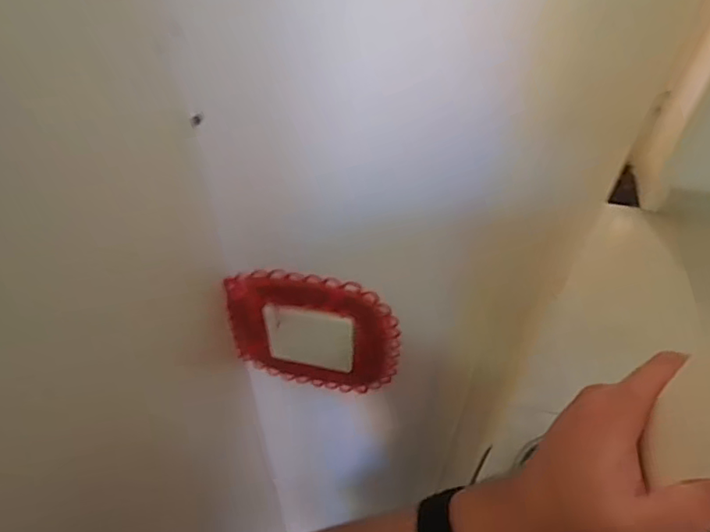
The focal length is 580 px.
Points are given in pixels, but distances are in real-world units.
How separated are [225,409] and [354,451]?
22.5 centimetres

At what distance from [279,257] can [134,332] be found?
142 mm

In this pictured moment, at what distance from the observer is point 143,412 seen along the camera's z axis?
0.475m

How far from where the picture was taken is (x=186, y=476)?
51.7 centimetres

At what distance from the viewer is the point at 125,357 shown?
47.3cm

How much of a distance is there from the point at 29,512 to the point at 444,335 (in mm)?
350

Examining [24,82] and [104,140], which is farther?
[104,140]

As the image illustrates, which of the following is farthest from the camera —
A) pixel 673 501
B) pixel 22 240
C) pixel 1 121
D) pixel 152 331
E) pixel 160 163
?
pixel 160 163

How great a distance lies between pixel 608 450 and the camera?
0.280 m

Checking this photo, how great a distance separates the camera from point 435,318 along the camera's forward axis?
20.19 inches

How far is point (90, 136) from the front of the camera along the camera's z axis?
0.542 m

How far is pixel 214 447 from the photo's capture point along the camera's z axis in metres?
0.570

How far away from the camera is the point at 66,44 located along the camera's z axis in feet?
1.787

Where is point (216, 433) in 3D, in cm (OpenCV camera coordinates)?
(-14.2, 17.4, 57.9)

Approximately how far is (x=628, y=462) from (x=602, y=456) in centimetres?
1.2

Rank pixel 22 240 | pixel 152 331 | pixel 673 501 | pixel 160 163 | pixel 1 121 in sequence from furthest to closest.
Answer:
pixel 160 163, pixel 152 331, pixel 1 121, pixel 22 240, pixel 673 501

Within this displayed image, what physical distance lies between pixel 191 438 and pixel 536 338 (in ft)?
1.088

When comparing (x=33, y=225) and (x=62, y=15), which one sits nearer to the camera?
(x=33, y=225)

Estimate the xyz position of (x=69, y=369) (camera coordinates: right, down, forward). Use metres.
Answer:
(-0.193, 0.072, 0.391)

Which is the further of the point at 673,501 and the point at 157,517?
the point at 157,517

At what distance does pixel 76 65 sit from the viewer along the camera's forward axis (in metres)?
0.546

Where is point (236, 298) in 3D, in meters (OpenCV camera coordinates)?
(-0.108, 0.032, 0.531)
